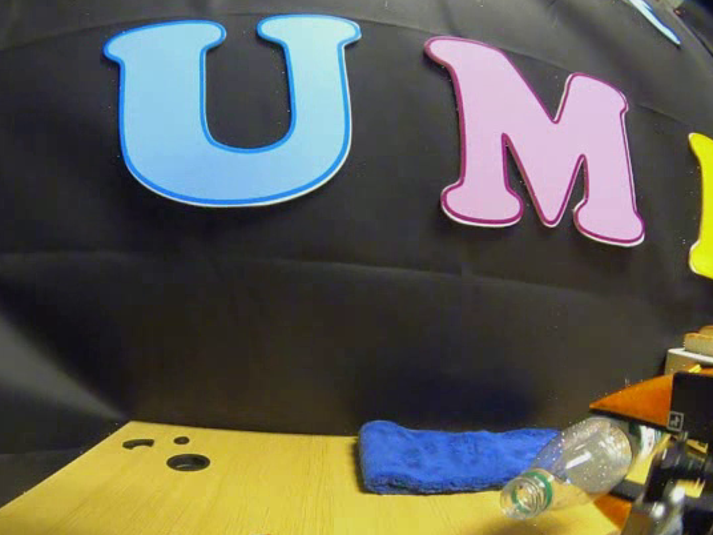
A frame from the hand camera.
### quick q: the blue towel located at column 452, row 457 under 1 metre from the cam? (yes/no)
Yes.

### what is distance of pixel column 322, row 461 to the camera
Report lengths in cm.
48.0

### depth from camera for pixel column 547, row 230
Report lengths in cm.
51.9

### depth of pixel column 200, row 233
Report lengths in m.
0.474

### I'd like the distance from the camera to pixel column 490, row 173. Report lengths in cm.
50.4

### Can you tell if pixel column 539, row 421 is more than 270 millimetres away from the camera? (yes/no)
Yes.

